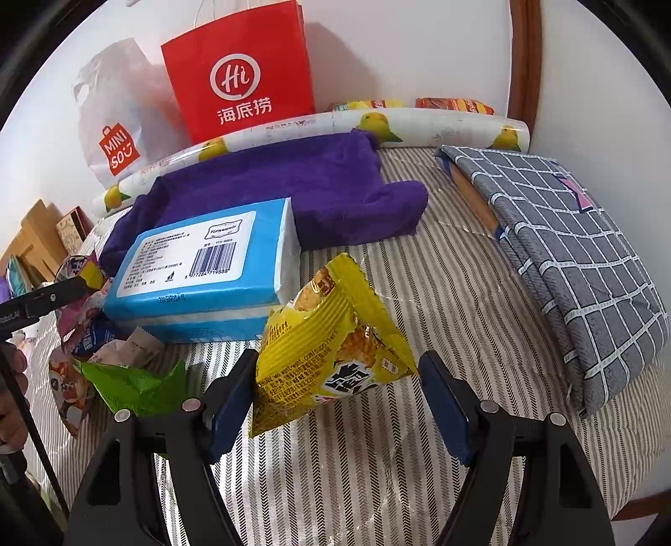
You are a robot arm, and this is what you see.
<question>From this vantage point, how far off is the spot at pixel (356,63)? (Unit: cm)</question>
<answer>approx. 36.4 centimetres</answer>
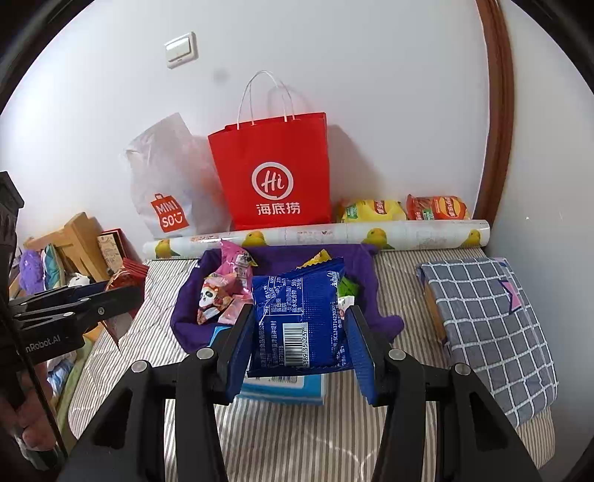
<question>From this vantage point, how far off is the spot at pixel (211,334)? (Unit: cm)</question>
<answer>approx. 31.3 centimetres</answer>
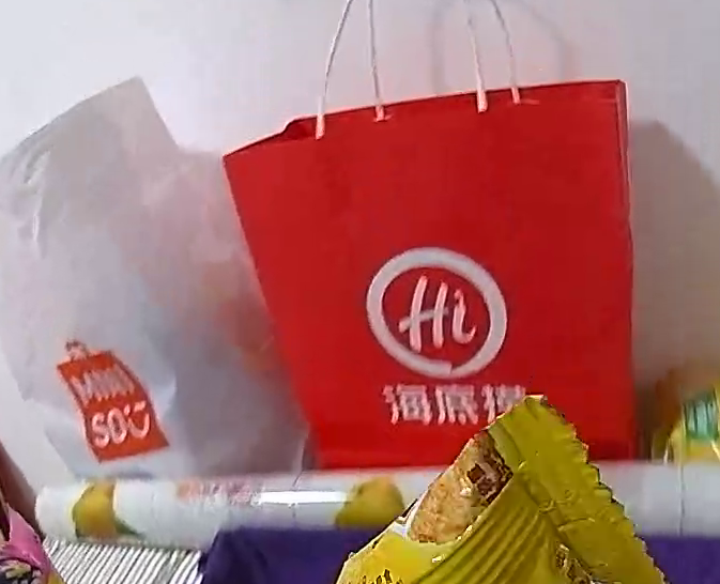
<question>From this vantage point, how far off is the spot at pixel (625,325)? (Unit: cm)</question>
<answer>approx. 35.2 centimetres</answer>
